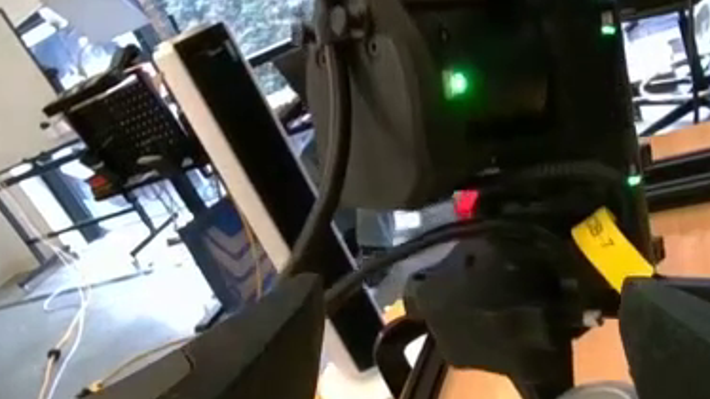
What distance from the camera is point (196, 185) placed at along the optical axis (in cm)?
281.2

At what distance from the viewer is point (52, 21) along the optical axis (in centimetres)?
372.8

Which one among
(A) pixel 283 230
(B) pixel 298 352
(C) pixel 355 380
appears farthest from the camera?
(C) pixel 355 380

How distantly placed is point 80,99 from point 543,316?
2.450 meters

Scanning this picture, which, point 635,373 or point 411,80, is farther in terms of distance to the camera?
point 411,80

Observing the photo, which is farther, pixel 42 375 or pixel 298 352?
pixel 42 375

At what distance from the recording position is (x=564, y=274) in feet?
0.655

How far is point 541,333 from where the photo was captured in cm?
19.5

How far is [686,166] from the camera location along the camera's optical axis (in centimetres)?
59.4

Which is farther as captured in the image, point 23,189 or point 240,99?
point 23,189

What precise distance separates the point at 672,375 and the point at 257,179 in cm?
124.8

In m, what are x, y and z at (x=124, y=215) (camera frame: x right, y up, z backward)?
(-1.578, -0.111, -4.344)

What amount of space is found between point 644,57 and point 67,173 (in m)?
3.606

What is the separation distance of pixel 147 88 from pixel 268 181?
1114mm

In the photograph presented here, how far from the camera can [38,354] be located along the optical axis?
3.484 m

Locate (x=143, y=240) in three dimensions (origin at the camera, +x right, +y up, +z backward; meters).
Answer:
(-1.398, -0.271, -4.188)

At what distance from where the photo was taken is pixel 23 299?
14.486 ft

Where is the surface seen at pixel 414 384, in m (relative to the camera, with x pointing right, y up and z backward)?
(0.049, -0.151, -0.500)

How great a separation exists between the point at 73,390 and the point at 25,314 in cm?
161.6

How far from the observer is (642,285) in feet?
0.315

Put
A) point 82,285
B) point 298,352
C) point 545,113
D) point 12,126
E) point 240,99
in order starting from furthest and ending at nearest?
point 82,285
point 12,126
point 240,99
point 545,113
point 298,352

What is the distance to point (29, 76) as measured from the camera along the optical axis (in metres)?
3.618

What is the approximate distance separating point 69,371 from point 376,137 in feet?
11.056
